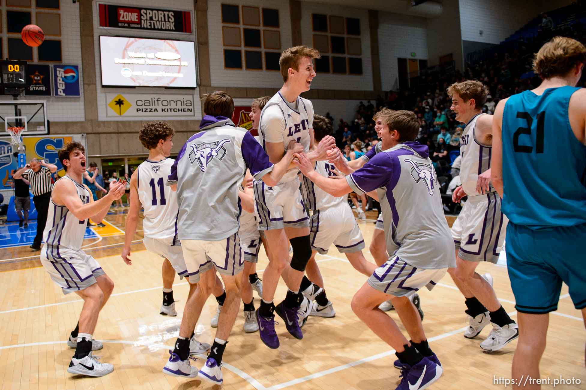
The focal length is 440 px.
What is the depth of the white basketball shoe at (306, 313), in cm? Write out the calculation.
Edge pixels: (309, 299), (300, 327)
Physical size across the view ≈ 28.3 cm
Size in pixels = sqrt((309 - 300)^2 + (327 - 299)^2) = 29 px
Distance = focal length * physical size / size in pixels = 440 * 28.3 / 29 = 429.4 cm
